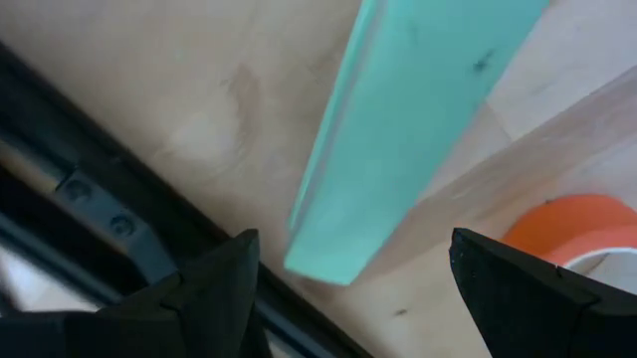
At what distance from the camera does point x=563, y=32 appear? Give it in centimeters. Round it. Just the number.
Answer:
10
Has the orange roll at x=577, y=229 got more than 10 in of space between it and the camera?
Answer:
No.
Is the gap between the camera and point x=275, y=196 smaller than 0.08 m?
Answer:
No.
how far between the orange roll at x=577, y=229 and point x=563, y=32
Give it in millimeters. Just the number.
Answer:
75
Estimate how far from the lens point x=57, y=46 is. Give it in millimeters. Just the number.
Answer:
127
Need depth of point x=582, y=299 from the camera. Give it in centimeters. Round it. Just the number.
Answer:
6
